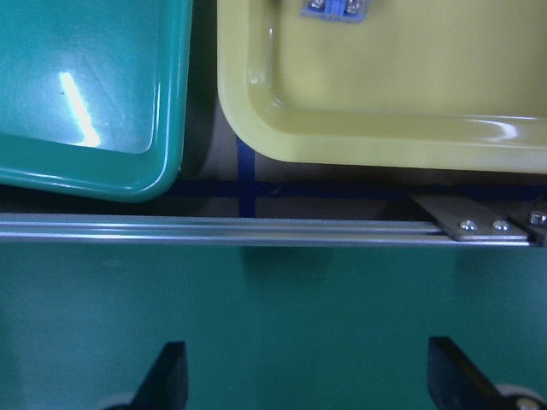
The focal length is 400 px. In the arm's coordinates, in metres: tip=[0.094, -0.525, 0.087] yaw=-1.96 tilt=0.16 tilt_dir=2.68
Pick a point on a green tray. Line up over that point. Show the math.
Green tray: pixel (94, 80)
Going straight down, the gripper lands at: (301, 318)
Gap right in the picture ≈ -0.108 m
Gap up in the picture ≈ 0.108 m
Picture right, in the arm's axes = (cos(yaw), sin(yaw)) = (cos(-1.96), sin(-1.96)) = (-0.379, -0.925)
Picture up, in the arm's axes = (-sin(yaw), cos(yaw)) = (0.925, -0.379)
Move = gap right × picture right + gap up × picture up = -0.108 × (-0.379, -0.925) + 0.108 × (0.925, -0.379) = (0.141, 0.059) m
Target = tip + move = (0.094, -0.525) + (0.141, 0.059) = (0.235, -0.466) m
Distance to move = √(0.141² + 0.059²) = 0.153 m
Lined up to begin with (within 0.02 m)? 0.153 ≥ 0.02, so no
